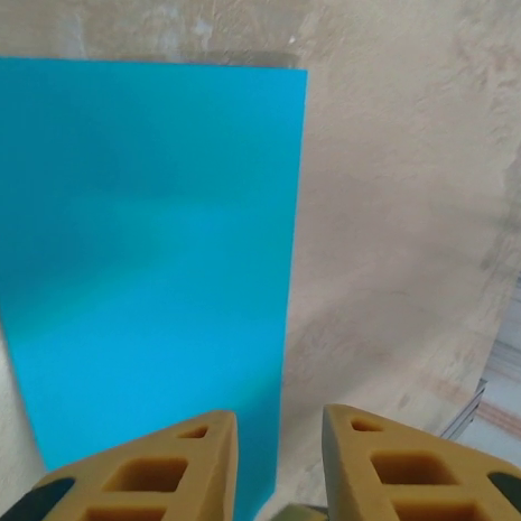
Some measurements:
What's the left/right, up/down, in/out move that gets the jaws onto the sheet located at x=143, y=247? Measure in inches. left 1.4 in / up 0.9 in / forward 1.6 in
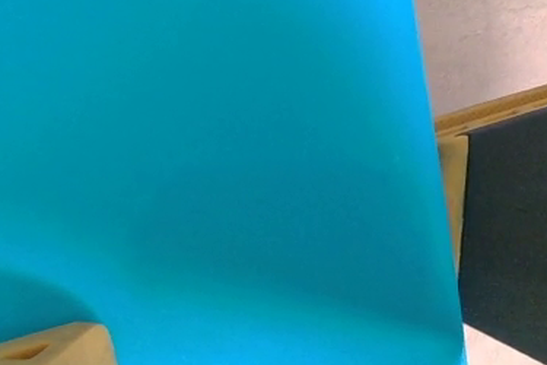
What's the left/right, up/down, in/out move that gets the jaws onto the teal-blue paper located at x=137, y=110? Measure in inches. left 1.3 in / up 1.4 in / forward 0.6 in
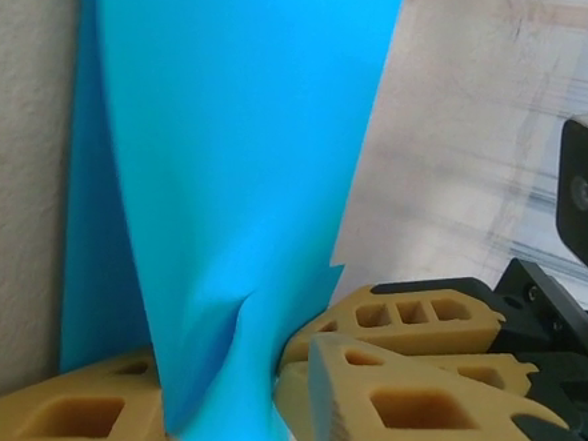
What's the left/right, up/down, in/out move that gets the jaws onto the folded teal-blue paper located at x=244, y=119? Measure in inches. right 0.0 in / up 1.4 in / forward 1.0 in
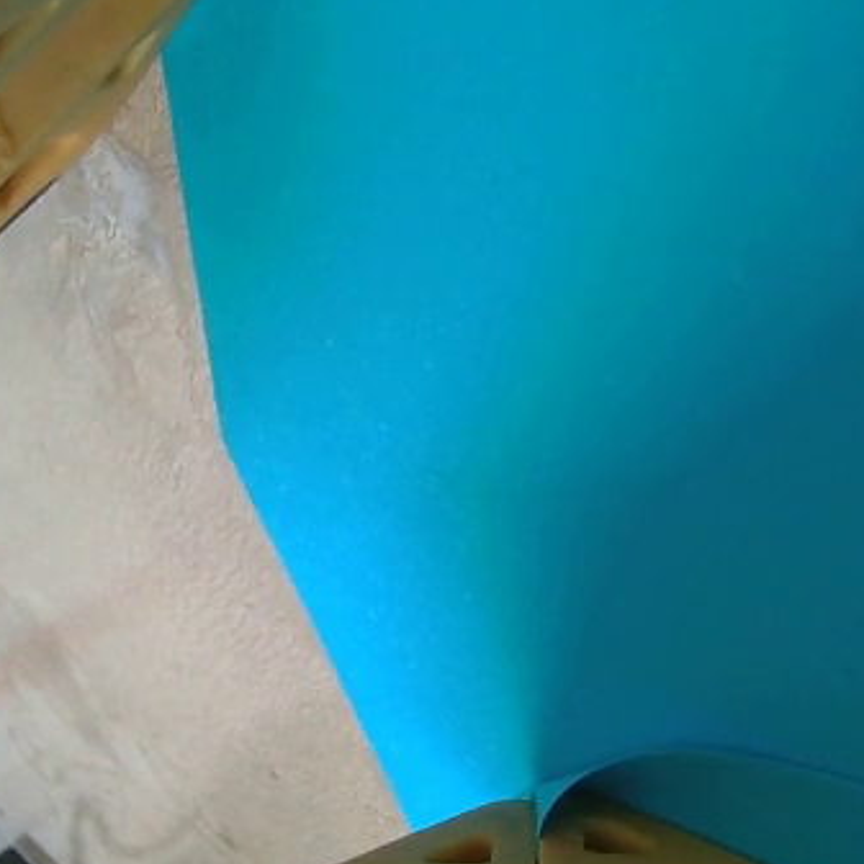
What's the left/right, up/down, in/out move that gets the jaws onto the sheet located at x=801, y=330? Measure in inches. right 0.5 in / up 2.2 in / back 0.7 in
